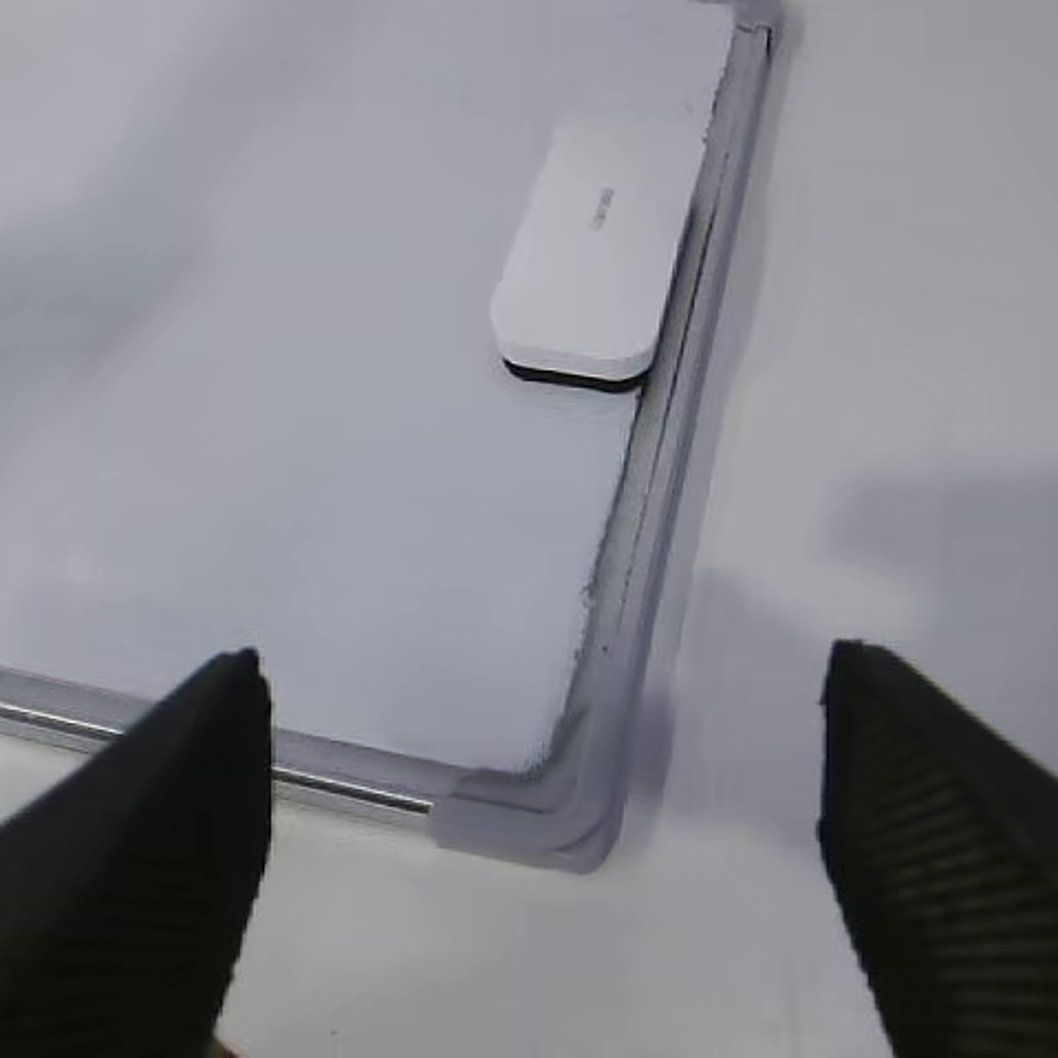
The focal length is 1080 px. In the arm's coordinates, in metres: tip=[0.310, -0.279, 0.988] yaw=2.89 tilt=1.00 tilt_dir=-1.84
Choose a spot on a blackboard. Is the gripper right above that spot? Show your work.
Blackboard: pixel (285, 532)
Going straight down, the gripper lands at: (507, 991)
Gap right in the picture ≈ -0.076 m
Gap up in the picture ≈ 0.144 m
Picture right, in the arm's axes = (cos(yaw), sin(yaw)) = (cos(2.89), sin(2.89)) = (-0.969, 0.249)
Picture up, in the arm's axes = (-sin(yaw), cos(yaw)) = (-0.249, -0.969)
Move = gap right × picture right + gap up × picture up = -0.076 × (-0.969, 0.249) + 0.144 × (-0.249, -0.969) = (0.038, -0.158) m
New position = tip + move = (0.310, -0.279) + (0.038, -0.158) = (0.348, -0.437) m
Length of the move = √(0.038² + (-0.158)²) = 0.163 m
Lined up (within 0.02 m)? 0.163 ≥ 0.02, so no
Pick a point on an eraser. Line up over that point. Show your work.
Eraser: pixel (596, 245)
Going straight down, the gripper lands at: (507, 991)
Gap right in the picture ≈ 0.031 m
Gap up in the picture ≈ 0.248 m
Picture right, in the arm's axes = (cos(yaw), sin(yaw)) = (cos(2.89), sin(2.89)) = (-0.969, 0.249)
Picture up, in the arm's axes = (-sin(yaw), cos(yaw)) = (-0.249, -0.969)
Move = gap right × picture right + gap up × picture up = 0.031 × (-0.969, 0.249) + 0.248 × (-0.249, -0.969) = (-0.092, -0.233) m
New position = tip + move = (0.310, -0.279) + (-0.092, -0.233) = (0.218, -0.512) m
Length of the move = √((-0.092)² + (-0.233)²) = 0.251 m
Lined up already (within 0.02 m)? 0.251 ≥ 0.02, so no
